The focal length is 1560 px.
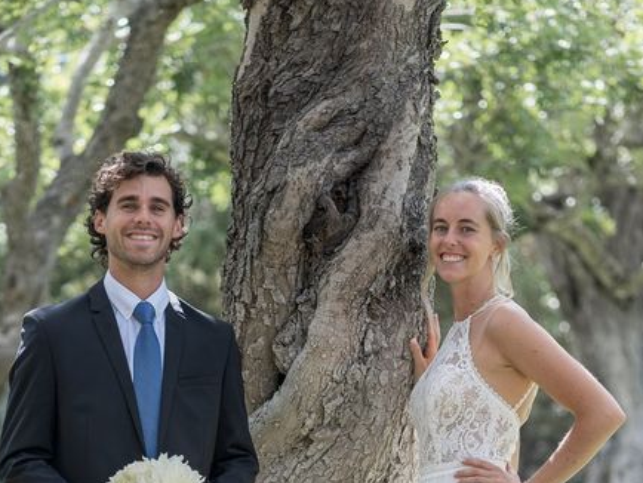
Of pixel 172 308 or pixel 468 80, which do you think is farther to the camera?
pixel 468 80

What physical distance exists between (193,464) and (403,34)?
79.0 inches

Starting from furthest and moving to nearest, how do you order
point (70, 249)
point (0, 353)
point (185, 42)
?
point (70, 249)
point (185, 42)
point (0, 353)

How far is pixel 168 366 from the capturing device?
4037 mm

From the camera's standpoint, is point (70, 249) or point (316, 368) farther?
point (70, 249)

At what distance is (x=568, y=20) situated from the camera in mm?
11672

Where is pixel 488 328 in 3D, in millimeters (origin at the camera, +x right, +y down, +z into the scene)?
(523, 272, 4886)

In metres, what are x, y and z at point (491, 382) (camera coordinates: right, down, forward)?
(0.53, 0.45, 4.90)

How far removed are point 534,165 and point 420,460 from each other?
374 inches

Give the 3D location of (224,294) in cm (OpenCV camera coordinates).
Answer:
(-34, 19, 550)

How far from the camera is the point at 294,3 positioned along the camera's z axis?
5.46 meters

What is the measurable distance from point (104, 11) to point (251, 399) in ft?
23.8

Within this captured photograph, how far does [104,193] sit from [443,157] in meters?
13.4

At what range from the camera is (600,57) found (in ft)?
39.4

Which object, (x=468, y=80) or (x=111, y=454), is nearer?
(x=111, y=454)

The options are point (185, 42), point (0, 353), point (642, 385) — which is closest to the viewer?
point (0, 353)

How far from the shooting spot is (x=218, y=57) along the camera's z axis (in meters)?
13.7

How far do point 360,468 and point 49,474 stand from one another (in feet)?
5.48

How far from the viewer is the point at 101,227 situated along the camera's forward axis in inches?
168

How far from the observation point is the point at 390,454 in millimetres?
5349

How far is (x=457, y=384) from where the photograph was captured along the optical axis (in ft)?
16.0

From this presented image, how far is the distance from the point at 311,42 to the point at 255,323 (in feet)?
3.27

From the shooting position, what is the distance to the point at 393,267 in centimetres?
527
